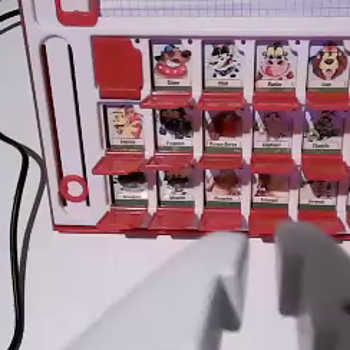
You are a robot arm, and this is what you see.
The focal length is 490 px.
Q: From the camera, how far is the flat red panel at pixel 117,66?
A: 29.3 cm
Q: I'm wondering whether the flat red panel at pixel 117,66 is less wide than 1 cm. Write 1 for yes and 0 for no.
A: 0
